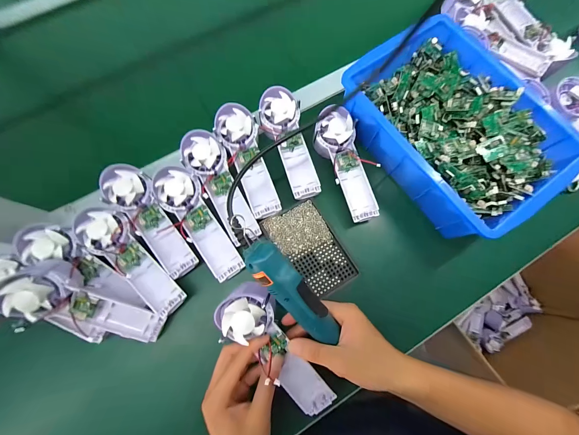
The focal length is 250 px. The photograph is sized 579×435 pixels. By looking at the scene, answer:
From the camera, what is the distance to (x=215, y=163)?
1.239 ft

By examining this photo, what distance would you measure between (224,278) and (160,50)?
0.597m

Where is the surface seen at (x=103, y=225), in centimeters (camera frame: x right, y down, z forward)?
(-24.2, 1.1, 32.7)

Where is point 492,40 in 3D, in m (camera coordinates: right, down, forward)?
(0.347, -0.302, 0.427)

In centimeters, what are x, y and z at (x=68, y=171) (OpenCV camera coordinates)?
(-62.5, -13.1, 70.9)

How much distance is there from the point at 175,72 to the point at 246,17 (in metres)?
0.337

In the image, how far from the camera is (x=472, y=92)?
381 mm

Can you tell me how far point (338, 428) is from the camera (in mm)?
372

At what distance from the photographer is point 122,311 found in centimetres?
32.3

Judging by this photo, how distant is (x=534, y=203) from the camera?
12.17 inches

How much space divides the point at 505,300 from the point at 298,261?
0.988 meters

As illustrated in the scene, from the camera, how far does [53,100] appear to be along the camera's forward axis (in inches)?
27.24

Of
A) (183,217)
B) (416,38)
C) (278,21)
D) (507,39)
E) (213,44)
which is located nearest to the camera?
(183,217)

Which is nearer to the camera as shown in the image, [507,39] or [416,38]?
[416,38]

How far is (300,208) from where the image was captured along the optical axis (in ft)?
1.215

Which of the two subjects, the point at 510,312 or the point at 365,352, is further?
the point at 510,312

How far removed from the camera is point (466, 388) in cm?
27.3

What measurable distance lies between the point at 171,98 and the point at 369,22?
2.398 ft

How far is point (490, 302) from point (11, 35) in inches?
61.79

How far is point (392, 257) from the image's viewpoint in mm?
421

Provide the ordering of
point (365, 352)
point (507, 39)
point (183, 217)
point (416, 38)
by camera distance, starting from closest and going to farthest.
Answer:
point (365, 352)
point (183, 217)
point (416, 38)
point (507, 39)

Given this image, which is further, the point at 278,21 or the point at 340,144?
the point at 278,21

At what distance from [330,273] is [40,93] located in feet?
2.867
